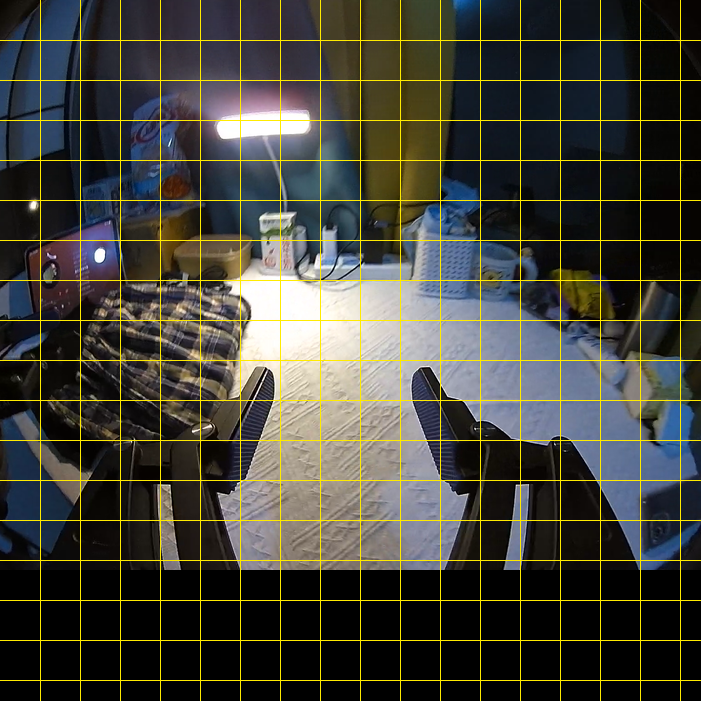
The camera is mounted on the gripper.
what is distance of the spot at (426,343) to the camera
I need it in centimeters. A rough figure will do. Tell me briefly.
Measured from the camera, the spot at (426,343) is 37 cm away.

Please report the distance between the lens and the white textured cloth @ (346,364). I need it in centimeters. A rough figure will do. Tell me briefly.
In this image, the depth of the white textured cloth @ (346,364) is roughly 34 cm.

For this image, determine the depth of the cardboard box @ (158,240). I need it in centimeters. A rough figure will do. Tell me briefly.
From where the picture was taken, the cardboard box @ (158,240) is about 46 cm away.

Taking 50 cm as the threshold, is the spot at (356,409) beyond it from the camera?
nope

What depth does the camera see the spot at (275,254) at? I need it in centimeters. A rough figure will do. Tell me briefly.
The depth of the spot at (275,254) is 54 cm.

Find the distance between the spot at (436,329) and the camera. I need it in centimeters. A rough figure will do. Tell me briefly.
The spot at (436,329) is at a depth of 40 cm.

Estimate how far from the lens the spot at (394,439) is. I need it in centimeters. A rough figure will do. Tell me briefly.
Seen from the camera, the spot at (394,439) lies at a depth of 24 cm.

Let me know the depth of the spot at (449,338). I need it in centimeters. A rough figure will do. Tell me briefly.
The spot at (449,338) has a depth from the camera of 38 cm.

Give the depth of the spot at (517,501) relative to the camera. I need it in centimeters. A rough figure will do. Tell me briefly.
The distance from the camera to the spot at (517,501) is 16 cm.

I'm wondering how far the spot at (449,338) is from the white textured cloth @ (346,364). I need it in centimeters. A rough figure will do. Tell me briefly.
The white textured cloth @ (346,364) and the spot at (449,338) are 15 cm apart.

